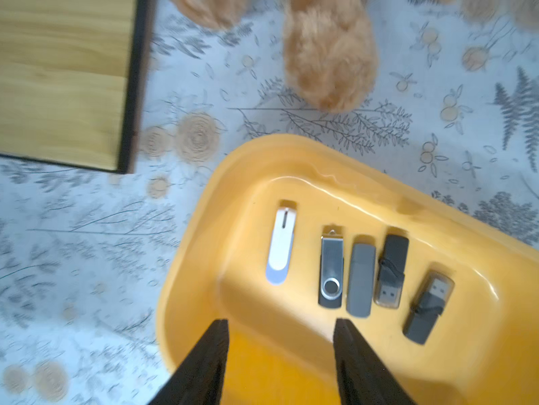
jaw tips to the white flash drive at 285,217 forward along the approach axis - 9 centimetres
